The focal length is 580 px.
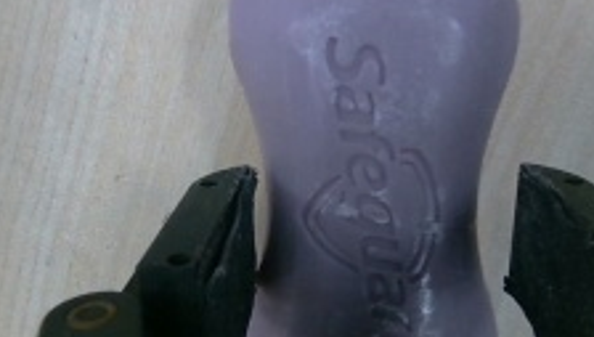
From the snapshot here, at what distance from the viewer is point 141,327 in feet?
0.22

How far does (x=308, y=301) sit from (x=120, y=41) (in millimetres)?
69

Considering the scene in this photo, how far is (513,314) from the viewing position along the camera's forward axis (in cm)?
13.1

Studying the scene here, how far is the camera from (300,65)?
8.0 cm

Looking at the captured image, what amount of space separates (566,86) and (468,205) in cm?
5.4

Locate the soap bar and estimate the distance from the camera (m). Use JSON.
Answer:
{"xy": [375, 168], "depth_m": 0.081}

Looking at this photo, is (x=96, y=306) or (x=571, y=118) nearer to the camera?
(x=96, y=306)

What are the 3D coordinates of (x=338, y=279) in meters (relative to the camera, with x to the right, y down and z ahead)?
(0.006, 0.016, 0.085)

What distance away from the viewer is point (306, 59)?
7.9 centimetres

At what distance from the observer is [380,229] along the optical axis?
0.08m

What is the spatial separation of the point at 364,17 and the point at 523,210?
0.141 ft

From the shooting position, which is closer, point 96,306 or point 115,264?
point 96,306

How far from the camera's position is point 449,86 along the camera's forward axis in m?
0.08

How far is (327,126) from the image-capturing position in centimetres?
8.1

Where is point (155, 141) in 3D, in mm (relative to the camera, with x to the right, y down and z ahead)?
(-30, -6, 125)

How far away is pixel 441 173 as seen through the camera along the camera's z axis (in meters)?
0.08

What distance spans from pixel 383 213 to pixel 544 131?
6.1 centimetres
